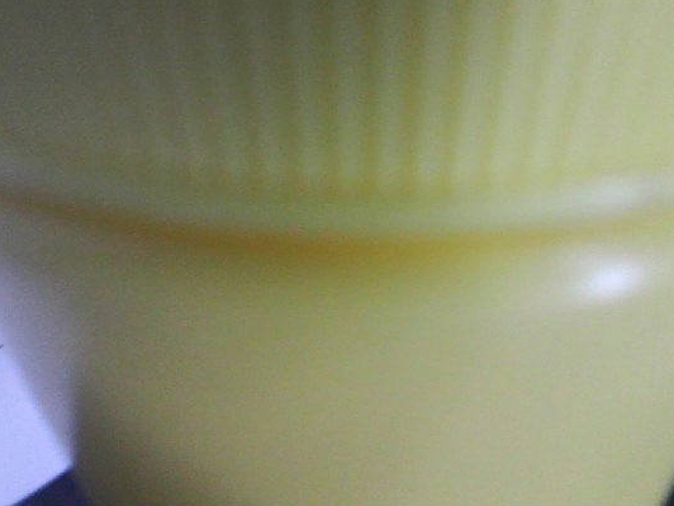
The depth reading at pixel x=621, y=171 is 0.071 metres.
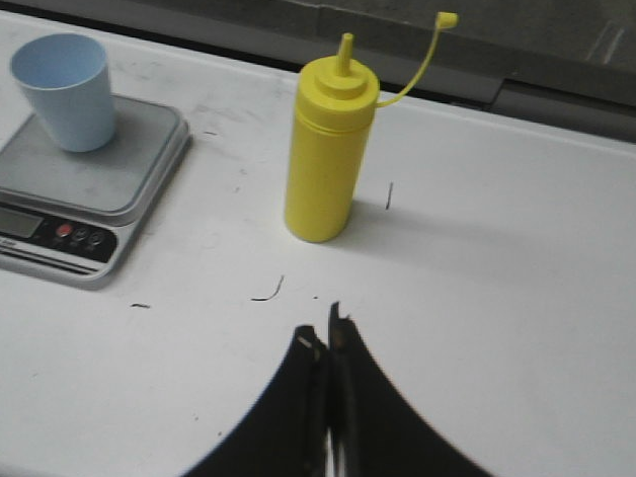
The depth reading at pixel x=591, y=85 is 0.545 metres.
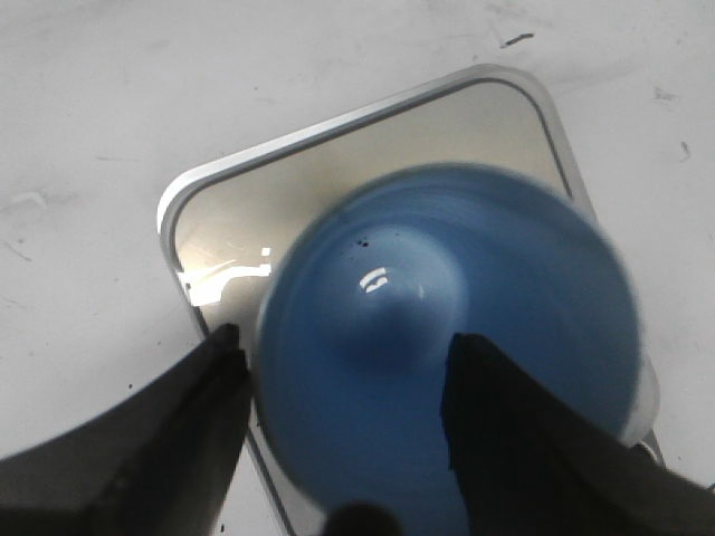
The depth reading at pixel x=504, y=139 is 0.190 metres.
